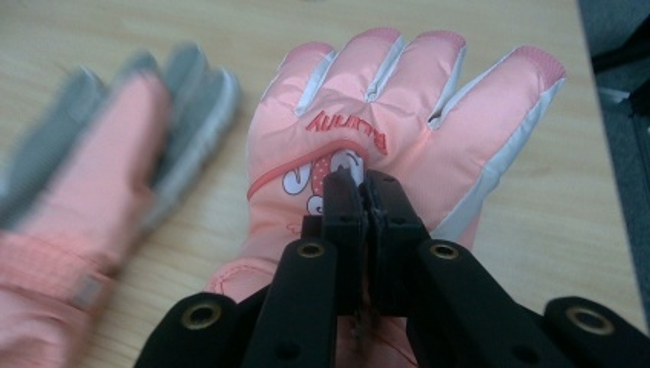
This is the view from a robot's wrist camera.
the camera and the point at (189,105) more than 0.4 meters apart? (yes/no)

No.

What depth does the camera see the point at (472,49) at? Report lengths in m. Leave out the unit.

0.279

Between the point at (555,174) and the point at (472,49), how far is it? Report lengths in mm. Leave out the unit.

125

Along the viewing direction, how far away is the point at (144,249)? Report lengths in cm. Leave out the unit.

18.8

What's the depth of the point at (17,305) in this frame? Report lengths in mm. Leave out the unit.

132

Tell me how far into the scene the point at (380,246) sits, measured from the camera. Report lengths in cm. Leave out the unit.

7.7

